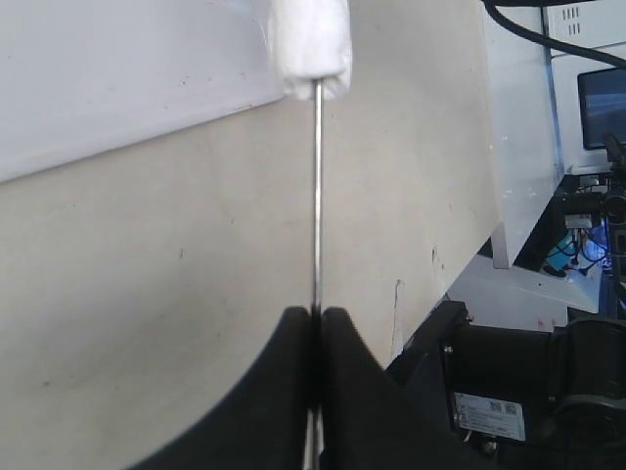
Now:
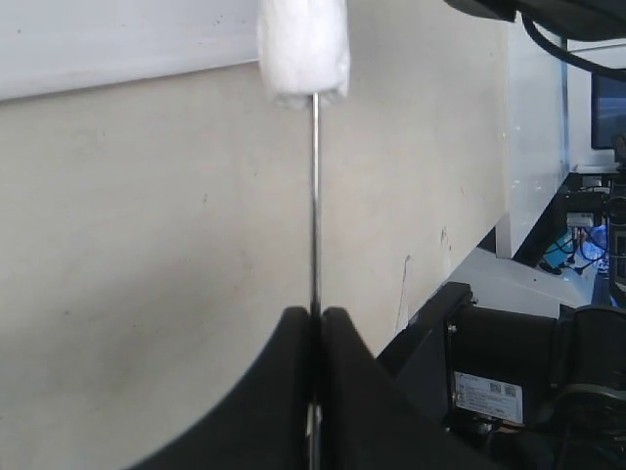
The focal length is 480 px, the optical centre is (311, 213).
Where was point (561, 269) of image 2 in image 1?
[566, 271]
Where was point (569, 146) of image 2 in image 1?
[562, 146]
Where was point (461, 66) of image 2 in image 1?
[439, 86]
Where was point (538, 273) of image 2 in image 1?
[542, 277]
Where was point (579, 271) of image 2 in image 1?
[584, 272]
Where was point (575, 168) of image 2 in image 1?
[570, 170]
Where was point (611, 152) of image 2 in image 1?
[604, 151]
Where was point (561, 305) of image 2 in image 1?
[569, 309]
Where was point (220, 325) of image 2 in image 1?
[205, 375]
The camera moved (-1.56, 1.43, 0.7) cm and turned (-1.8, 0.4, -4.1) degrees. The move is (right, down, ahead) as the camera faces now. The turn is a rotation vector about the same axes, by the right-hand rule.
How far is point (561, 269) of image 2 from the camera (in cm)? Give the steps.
Match in image 1: (566, 271)
Lens distortion: small
Without the rotation = (566, 271) rotated by (1.8, -0.4, 4.1) degrees = (557, 273)
Disparity in x = 557 - 561 = -4 px, too small to triangulate
Depth ≈ 159.0 cm
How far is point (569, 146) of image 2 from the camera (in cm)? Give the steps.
Match in image 1: (562, 146)
Lens distortion: small
Without the rotation = (562, 146) rotated by (1.8, -0.4, 4.1) degrees = (563, 149)
Disparity in x = 563 - 569 = -6 px, too small to triangulate
Depth ≈ 147.9 cm
